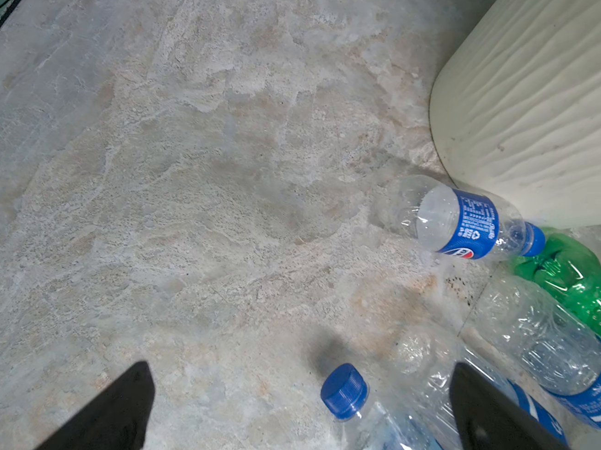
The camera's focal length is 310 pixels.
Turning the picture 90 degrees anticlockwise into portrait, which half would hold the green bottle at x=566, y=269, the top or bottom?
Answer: Top
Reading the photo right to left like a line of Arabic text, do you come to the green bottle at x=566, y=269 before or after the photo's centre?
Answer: Before
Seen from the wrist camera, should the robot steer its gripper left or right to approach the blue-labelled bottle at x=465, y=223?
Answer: Right
